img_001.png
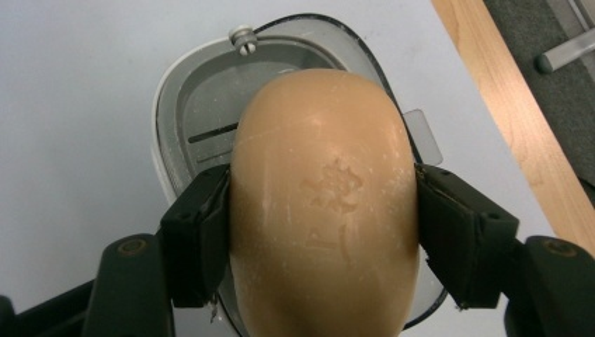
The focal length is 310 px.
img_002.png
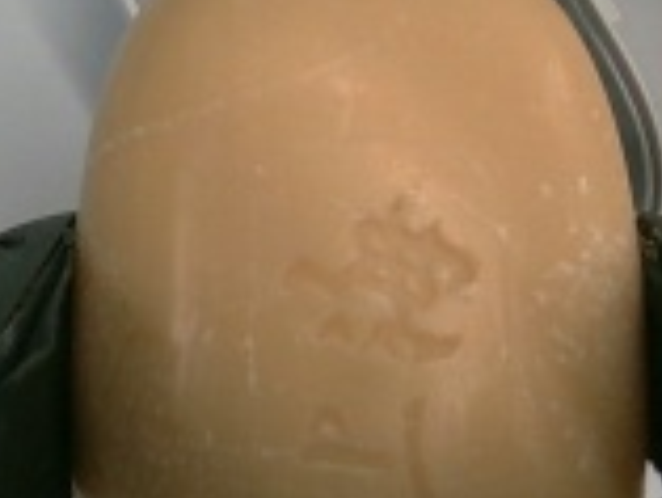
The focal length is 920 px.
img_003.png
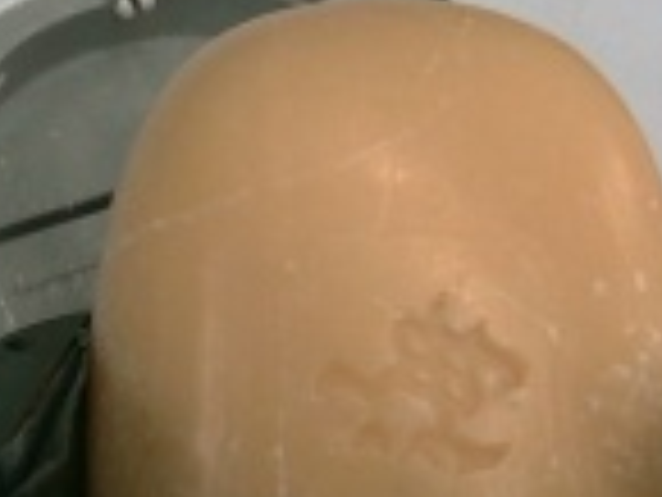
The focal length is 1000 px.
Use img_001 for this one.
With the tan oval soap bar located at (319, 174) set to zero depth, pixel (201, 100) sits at 4cm.
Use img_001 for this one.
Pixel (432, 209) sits 8cm from the camera.
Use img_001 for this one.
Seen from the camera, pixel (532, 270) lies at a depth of 6cm.
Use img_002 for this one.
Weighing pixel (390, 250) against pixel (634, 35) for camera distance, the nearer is pixel (390, 250).
